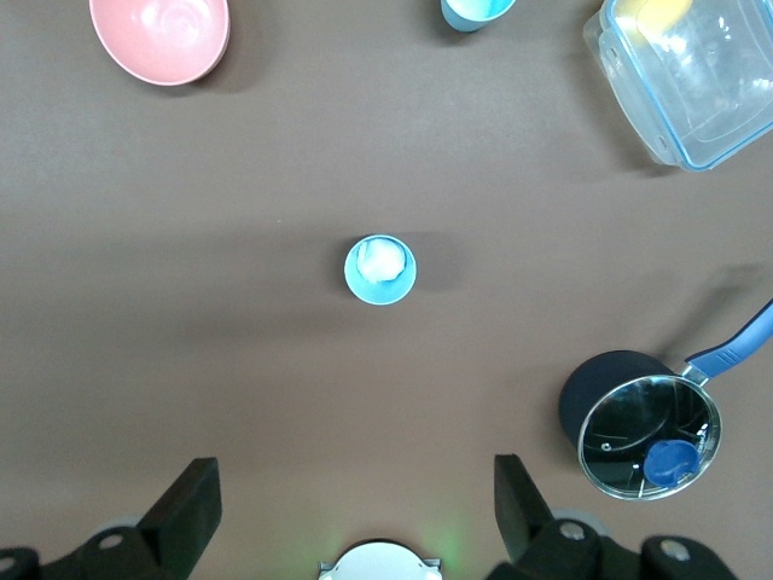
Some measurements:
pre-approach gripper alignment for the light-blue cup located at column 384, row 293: Right by 0.3 inches; up by 0.6 inches.
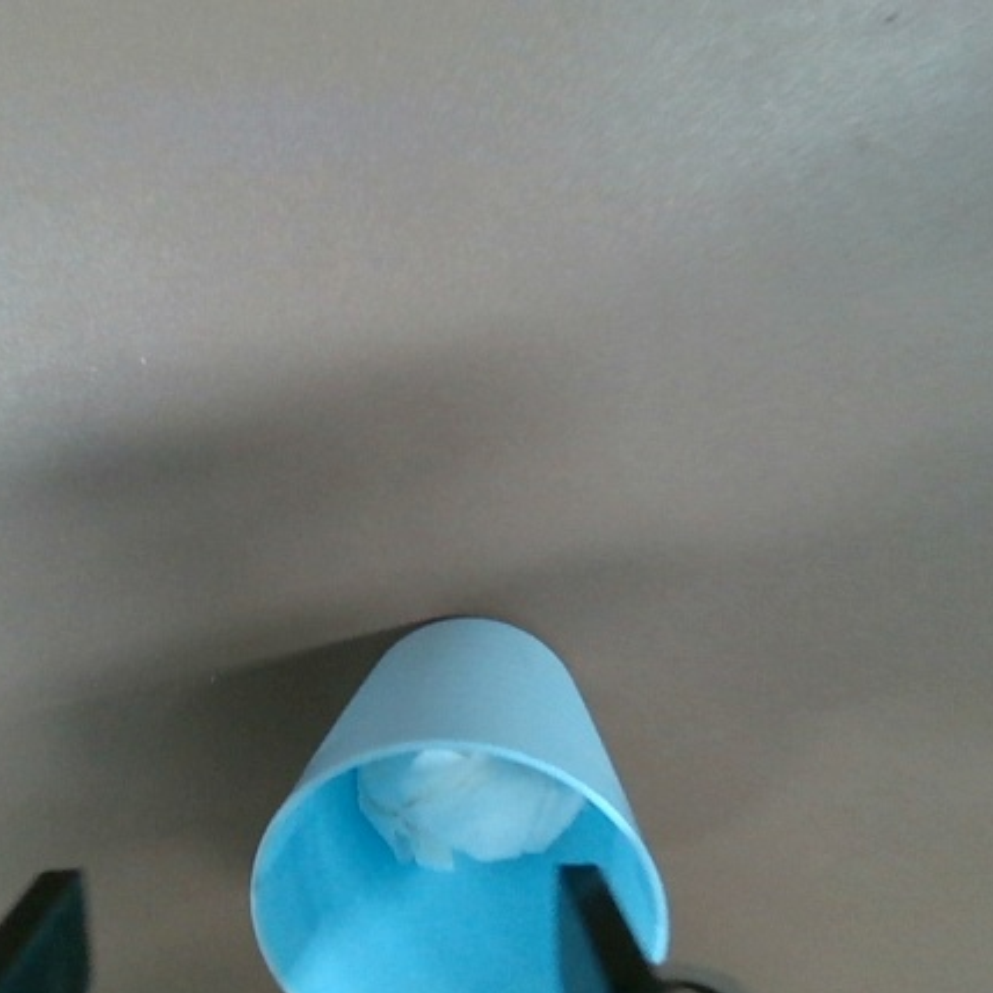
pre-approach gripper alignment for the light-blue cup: Right by 0.8 inches; down by 1.1 inches.
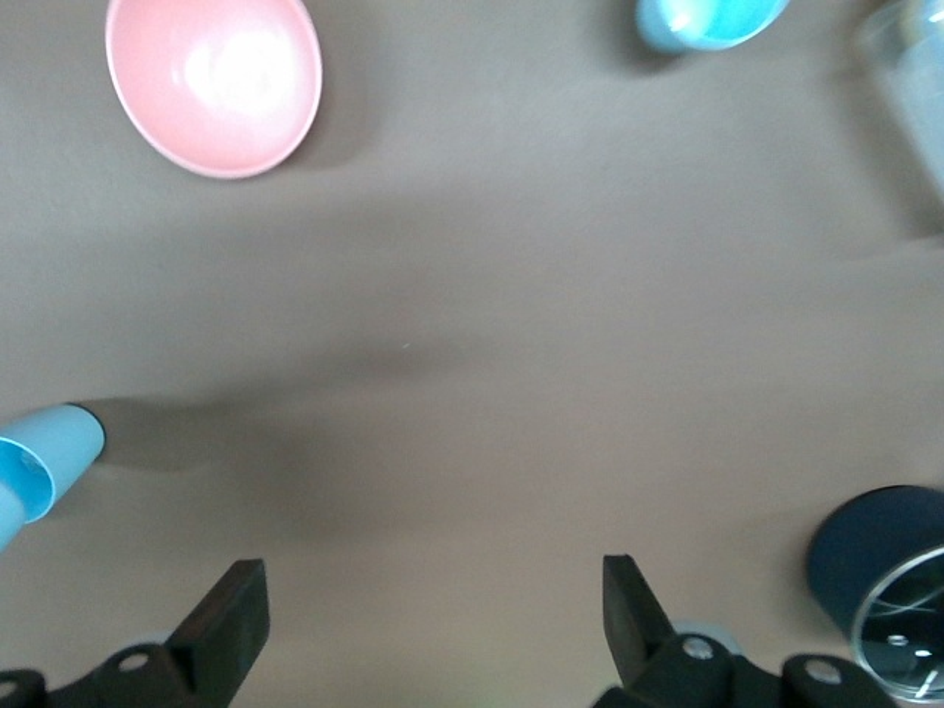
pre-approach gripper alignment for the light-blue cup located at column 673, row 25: Right by 5.4 inches; up by 9.6 inches.
